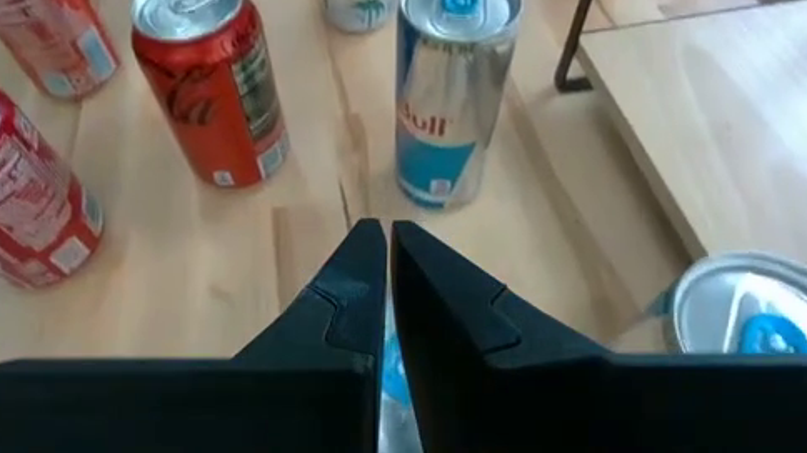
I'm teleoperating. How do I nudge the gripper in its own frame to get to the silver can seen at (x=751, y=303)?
Right: 100 mm, down: 33 mm, forward: 27 mm.

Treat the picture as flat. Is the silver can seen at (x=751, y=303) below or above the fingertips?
Below.

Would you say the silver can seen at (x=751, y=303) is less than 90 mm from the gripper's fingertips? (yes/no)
No.

